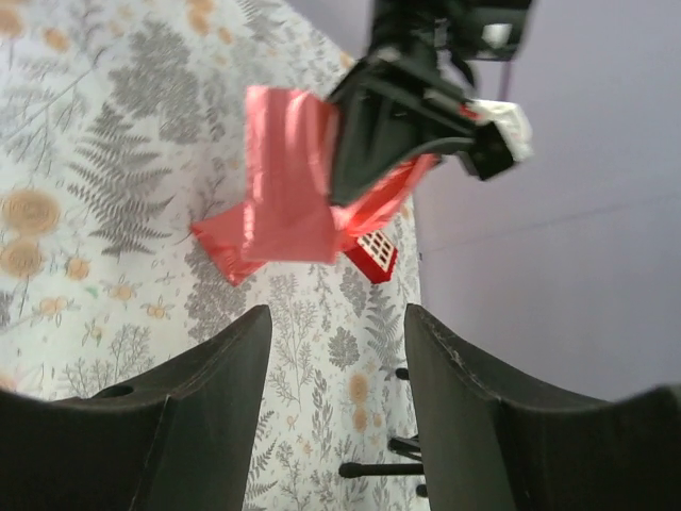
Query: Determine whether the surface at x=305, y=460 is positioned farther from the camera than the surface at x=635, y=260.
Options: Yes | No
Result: No
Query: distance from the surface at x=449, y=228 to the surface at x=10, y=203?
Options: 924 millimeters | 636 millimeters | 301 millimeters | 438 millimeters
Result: 636 millimeters
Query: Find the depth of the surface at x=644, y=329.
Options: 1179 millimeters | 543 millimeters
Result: 543 millimeters
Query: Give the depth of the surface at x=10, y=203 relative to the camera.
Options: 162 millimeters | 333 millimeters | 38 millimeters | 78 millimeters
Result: 333 millimeters
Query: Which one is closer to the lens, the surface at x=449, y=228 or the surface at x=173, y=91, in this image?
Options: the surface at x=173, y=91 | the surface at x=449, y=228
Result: the surface at x=173, y=91
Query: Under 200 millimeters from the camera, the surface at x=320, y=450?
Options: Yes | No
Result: No
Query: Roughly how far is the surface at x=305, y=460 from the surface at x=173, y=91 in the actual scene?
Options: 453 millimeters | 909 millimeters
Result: 453 millimeters
